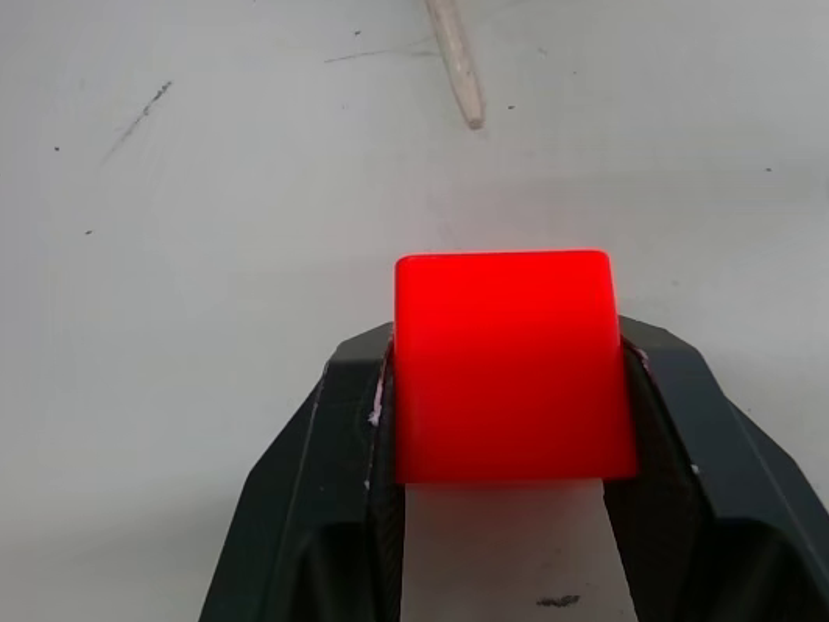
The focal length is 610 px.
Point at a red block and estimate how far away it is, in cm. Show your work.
Position in the image: (510, 390)
Edge pixels: (510, 252), (516, 480)
Apparent size = sqrt((516 - 510)^2 + (480 - 252)^2) = 228 px
Physical size: about 2.9 cm
Depth = focal length * physical size / apparent size = 610 * 2.9 / 228 = 7.8 cm
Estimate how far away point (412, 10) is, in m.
0.130
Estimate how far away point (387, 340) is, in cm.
8.4
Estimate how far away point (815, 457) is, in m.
0.097
